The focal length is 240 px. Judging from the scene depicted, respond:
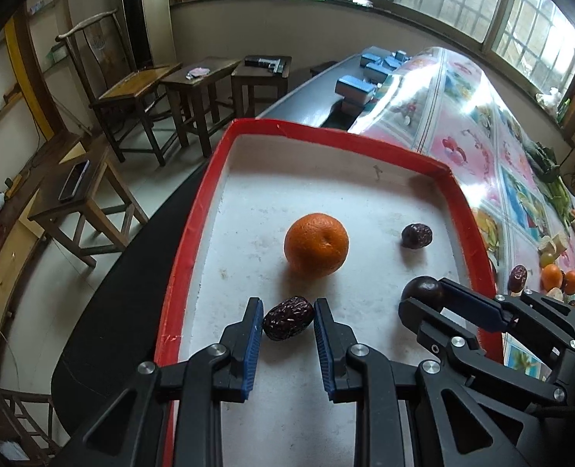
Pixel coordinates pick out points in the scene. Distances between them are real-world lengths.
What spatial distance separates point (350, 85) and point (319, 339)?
0.862 ft

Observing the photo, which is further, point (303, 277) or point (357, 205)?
point (357, 205)

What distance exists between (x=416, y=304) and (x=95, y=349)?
203 mm

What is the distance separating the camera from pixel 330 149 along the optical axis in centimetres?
18.7

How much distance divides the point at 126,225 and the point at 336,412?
3.327 ft

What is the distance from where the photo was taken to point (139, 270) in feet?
0.46

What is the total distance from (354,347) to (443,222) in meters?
0.16

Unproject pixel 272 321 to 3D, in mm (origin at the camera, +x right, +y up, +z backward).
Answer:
(-8, -43, -111)

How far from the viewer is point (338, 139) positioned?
0.598 feet

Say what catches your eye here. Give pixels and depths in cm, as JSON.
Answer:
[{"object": "red-rimmed white tray", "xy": [198, 229], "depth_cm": 13.0}, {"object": "chair", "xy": [135, 85], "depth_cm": 85.7}, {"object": "wrinkled red date", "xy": [417, 236], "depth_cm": 15.0}]

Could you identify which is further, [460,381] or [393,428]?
[460,381]

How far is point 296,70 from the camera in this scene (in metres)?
1.18

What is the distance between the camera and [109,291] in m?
0.13

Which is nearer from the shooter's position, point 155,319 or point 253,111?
point 155,319

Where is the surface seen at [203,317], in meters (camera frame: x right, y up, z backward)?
(-0.047, -0.046, -0.123)

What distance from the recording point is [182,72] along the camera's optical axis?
2.998ft

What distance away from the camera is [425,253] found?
16.2 centimetres

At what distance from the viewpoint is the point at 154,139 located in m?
1.05
